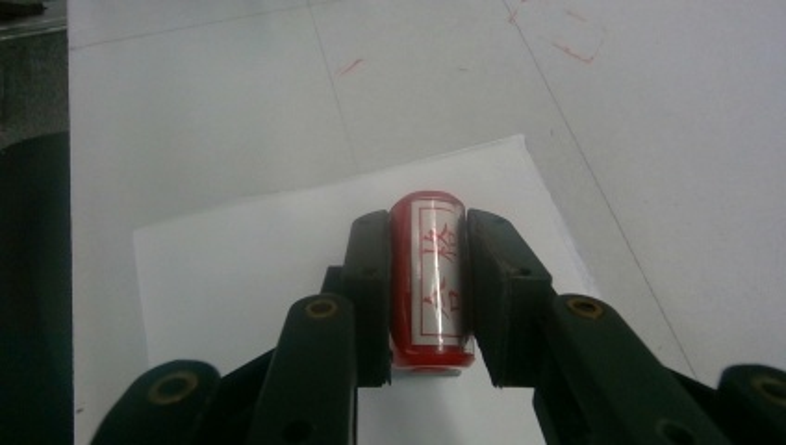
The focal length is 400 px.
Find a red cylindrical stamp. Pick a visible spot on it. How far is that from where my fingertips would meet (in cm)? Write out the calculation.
Where the fingertips would meet: at (424, 245), depth ~ 11.2 cm
Red cylindrical stamp: at (429, 327), depth ~ 8.3 cm
Ahead = object depth - fingertip depth = 8.3 - 11.2 = -2.9 cm
Right of the fingertips ~ -0.1 cm
Down from the fingertips ~ 1.5 cm
Total distance = sqrt(ahead**2 + right**2 + down**2) = sqrt((-2.9)**2 + (-0.1)**2 + 1.5**2) = 3.3 cm
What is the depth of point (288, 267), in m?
0.143
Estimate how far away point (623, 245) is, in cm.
15.2
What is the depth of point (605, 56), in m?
0.185
